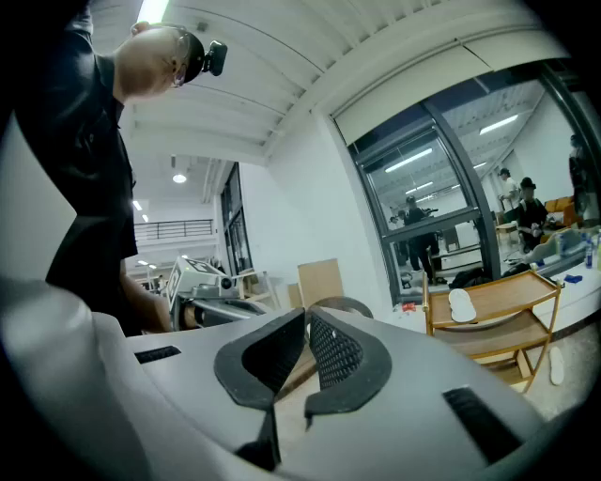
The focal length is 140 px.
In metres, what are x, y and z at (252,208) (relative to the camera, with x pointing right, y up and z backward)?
(-1.014, 0.586, -2.544)

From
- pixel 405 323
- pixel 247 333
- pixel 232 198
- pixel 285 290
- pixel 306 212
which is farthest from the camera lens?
pixel 232 198

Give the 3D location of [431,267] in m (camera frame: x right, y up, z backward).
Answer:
(1.553, -0.349, -1.391)

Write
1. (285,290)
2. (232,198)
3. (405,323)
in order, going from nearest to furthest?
(405,323) < (285,290) < (232,198)

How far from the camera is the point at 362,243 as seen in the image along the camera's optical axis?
1.099 meters

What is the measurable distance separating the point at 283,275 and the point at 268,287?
1.055ft

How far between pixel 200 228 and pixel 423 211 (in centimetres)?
693.4

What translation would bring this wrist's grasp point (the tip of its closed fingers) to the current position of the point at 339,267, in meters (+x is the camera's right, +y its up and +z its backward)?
(0.321, -0.210, -1.176)

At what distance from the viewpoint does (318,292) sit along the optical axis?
4.849 feet

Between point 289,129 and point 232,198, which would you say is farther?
point 232,198

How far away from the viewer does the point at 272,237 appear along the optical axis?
6.822ft

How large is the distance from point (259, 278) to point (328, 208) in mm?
1956

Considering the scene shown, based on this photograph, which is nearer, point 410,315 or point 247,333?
point 247,333

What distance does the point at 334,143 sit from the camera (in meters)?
1.185

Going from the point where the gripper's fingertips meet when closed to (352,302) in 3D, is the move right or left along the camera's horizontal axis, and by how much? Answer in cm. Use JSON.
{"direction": "right", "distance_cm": 39.8}

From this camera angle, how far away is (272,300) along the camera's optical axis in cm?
165.6

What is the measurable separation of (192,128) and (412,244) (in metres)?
3.108

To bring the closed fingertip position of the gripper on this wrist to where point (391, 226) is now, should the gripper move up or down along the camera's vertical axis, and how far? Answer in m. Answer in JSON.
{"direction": "up", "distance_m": 0.174}

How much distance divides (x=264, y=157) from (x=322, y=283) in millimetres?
1961

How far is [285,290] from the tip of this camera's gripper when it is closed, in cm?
182.2

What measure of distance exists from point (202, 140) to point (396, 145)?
2207 mm

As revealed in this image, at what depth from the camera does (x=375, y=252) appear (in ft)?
3.639

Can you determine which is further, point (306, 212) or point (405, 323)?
point (306, 212)

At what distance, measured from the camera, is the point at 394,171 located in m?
1.180

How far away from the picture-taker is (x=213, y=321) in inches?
5.26

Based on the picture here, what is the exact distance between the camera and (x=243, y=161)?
6.053ft

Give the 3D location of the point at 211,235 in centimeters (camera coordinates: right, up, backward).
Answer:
(-405.9, 16.0, -545.0)
